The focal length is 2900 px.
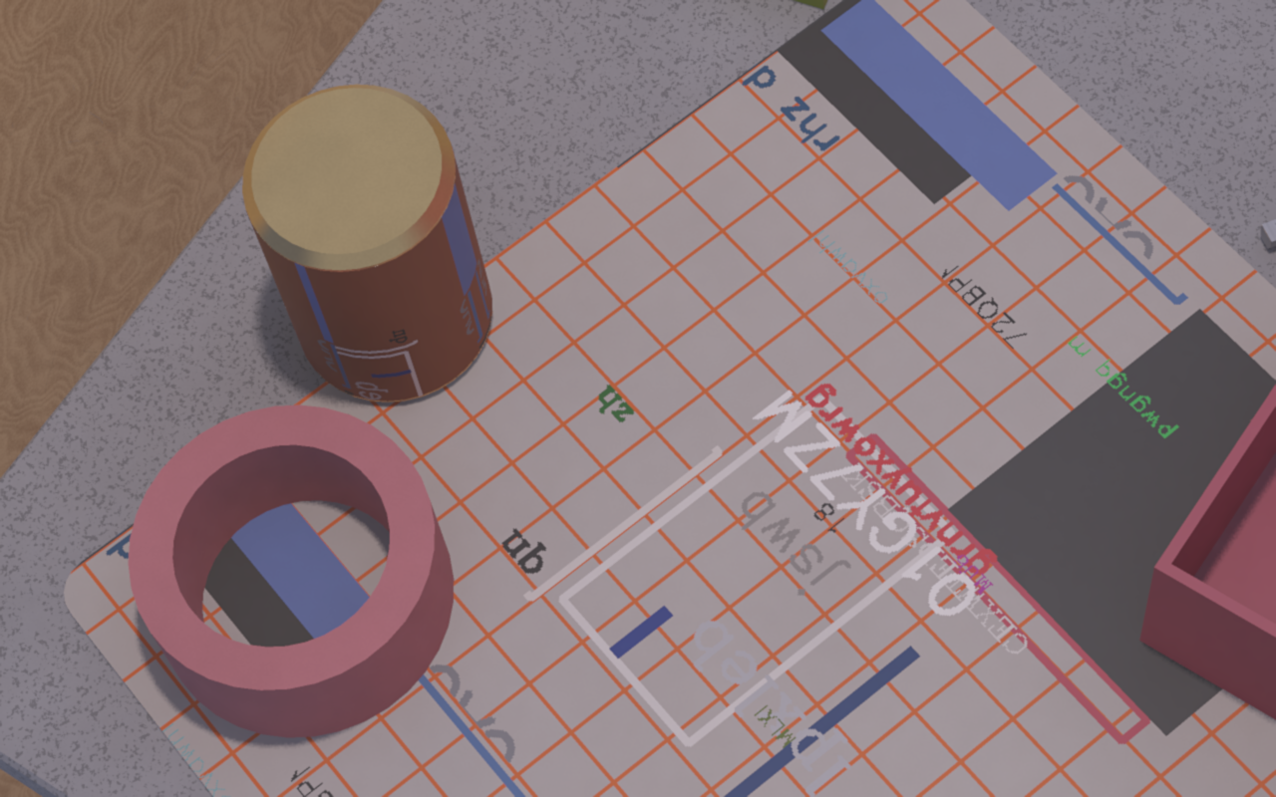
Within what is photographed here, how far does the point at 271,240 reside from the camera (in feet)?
3.234

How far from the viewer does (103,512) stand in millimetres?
1067

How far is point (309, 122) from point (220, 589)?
0.175m

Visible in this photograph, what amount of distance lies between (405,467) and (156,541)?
0.295 feet

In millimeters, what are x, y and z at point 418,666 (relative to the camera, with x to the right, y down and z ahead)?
(-77, 94, 1018)

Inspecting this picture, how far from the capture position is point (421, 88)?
113.7 cm

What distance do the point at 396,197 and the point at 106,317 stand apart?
20.74 inches

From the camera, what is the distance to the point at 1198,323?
1.063m

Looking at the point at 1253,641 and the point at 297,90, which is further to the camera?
the point at 297,90

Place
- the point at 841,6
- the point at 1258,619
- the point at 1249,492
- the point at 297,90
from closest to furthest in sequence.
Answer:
the point at 1258,619 < the point at 1249,492 < the point at 841,6 < the point at 297,90

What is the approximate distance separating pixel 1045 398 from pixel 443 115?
10.29 inches

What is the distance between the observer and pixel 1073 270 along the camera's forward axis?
42.38 inches

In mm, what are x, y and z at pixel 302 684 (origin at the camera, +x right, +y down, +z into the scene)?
(-113, 97, 977)

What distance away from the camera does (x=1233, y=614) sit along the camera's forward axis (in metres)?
0.943

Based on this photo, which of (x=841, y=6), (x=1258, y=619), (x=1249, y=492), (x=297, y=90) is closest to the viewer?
(x=1258, y=619)

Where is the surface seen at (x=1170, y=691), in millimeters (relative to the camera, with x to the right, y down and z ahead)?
(184, 101, 1001)

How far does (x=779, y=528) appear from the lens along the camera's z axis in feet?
3.413

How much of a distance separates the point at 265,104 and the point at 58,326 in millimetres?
168

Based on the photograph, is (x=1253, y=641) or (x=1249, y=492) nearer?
(x=1253, y=641)

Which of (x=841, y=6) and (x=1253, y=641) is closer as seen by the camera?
(x=1253, y=641)

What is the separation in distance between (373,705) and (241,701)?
0.158 ft

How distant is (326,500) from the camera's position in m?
1.059

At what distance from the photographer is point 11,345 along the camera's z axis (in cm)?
140.9
